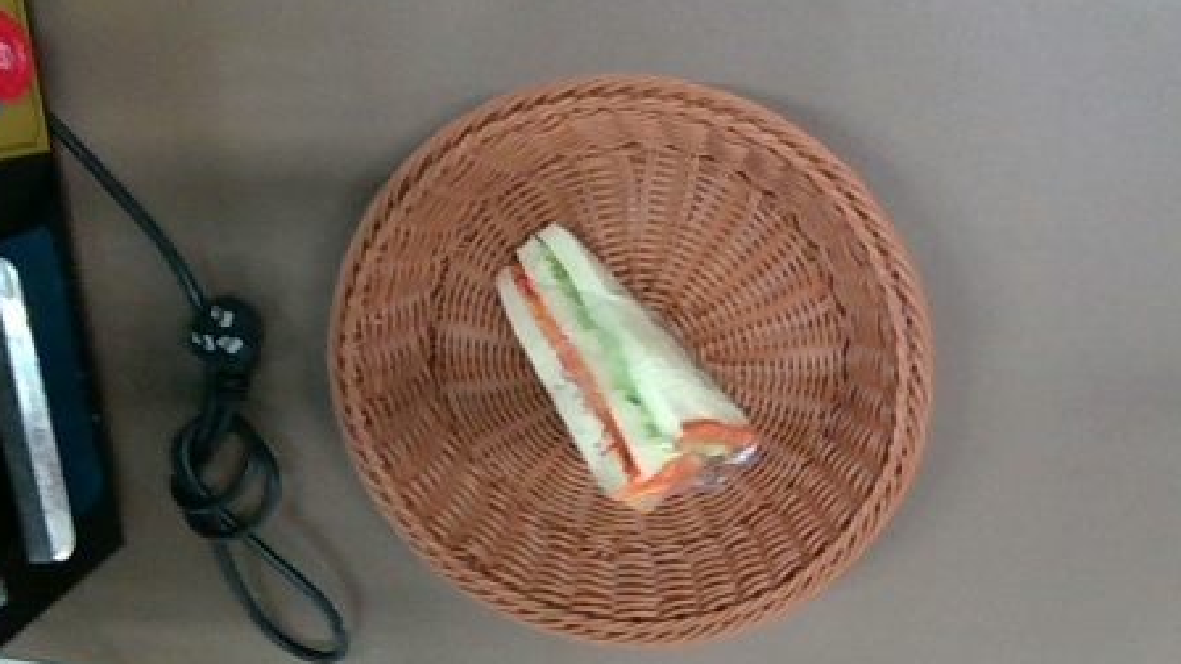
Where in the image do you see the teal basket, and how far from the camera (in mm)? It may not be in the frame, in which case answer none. none
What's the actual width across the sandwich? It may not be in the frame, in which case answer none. 62 mm.
